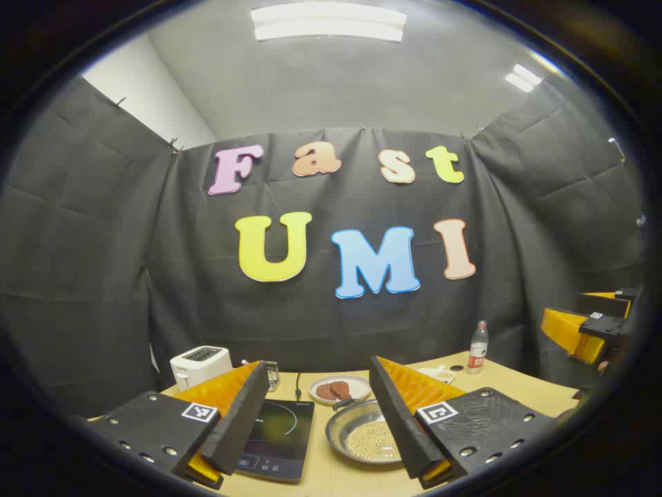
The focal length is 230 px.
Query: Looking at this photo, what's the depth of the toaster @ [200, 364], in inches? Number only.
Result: 18.9
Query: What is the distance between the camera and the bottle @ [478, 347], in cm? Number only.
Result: 54.8
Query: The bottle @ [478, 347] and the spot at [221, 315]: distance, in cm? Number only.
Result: 101.8
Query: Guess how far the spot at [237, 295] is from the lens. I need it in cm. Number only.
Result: 86.6
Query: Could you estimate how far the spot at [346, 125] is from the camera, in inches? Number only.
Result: 88.7
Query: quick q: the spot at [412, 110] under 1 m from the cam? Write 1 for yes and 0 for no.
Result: 0
